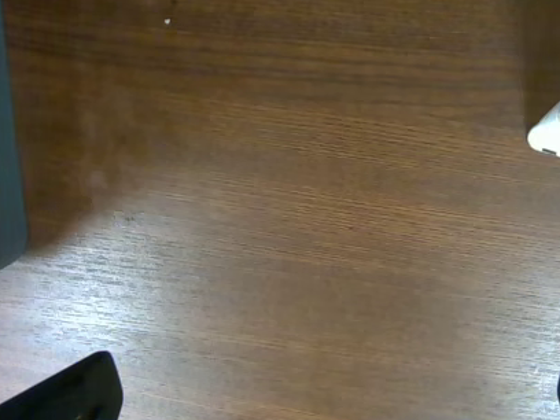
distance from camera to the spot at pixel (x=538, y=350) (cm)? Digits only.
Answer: 27.1
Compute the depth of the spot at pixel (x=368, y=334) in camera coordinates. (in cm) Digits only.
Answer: 29.6
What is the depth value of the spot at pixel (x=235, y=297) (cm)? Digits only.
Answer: 31.0
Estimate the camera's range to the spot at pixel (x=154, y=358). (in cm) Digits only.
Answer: 34.1
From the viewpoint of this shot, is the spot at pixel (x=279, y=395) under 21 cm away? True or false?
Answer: False
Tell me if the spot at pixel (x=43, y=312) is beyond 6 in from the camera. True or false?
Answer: True
